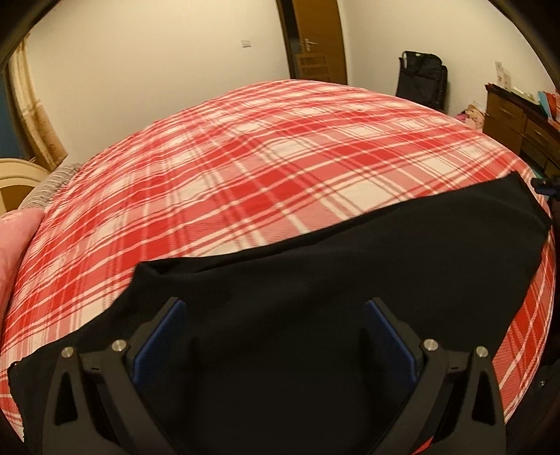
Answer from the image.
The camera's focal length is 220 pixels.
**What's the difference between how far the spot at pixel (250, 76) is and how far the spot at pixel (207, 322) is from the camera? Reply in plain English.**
About 164.3 centimetres.

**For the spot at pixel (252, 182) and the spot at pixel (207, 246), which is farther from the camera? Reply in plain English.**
The spot at pixel (252, 182) is the farther one.

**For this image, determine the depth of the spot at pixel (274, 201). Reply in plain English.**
That's 24.1 centimetres.

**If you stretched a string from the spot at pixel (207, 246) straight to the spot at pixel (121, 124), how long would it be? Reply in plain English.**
Roughly 215.4 centimetres in a straight line.

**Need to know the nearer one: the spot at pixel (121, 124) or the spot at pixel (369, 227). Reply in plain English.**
The spot at pixel (369, 227) is nearer the lens.

